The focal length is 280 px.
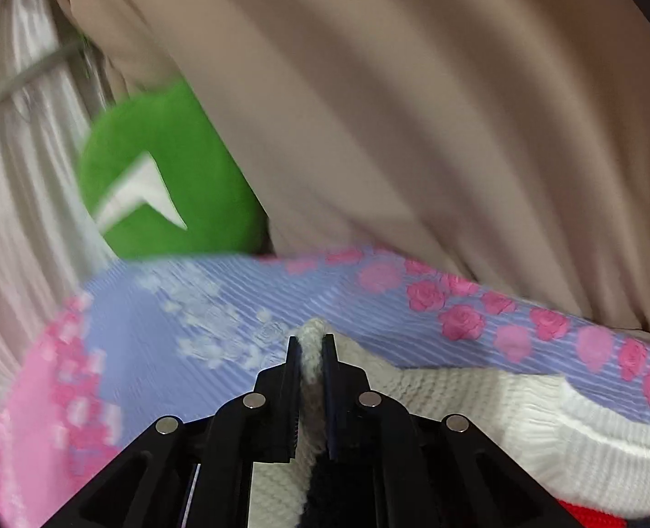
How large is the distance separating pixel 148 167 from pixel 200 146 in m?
0.082

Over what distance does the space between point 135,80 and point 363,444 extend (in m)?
0.479

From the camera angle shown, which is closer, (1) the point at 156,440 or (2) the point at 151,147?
(1) the point at 156,440

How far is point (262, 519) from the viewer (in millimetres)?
73

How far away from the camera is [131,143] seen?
299mm

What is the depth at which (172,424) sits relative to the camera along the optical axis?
5.7 cm

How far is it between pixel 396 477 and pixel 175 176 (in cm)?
36.2

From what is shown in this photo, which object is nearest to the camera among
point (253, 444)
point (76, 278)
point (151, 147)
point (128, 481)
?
point (128, 481)

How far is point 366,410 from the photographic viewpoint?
68 millimetres

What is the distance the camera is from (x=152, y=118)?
28.3 cm

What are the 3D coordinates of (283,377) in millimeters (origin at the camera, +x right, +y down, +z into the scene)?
(-13, 37, 86)

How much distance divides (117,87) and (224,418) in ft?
1.690

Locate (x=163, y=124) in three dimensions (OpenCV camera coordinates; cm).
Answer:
(-20.1, -18.0, 28.5)

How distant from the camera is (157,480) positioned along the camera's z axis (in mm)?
39

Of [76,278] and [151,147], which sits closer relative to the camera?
[151,147]

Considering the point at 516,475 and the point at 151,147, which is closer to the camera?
the point at 516,475

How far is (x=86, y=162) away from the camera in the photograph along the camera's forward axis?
0.307 metres

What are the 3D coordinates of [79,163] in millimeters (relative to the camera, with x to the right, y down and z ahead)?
(-398, -173, 311)

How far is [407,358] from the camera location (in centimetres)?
15.5

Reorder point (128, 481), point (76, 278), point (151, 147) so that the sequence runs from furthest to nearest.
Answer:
point (76, 278)
point (151, 147)
point (128, 481)

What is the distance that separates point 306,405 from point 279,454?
0.036m

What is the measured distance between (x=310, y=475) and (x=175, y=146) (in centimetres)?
36.1

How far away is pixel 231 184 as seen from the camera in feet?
1.014
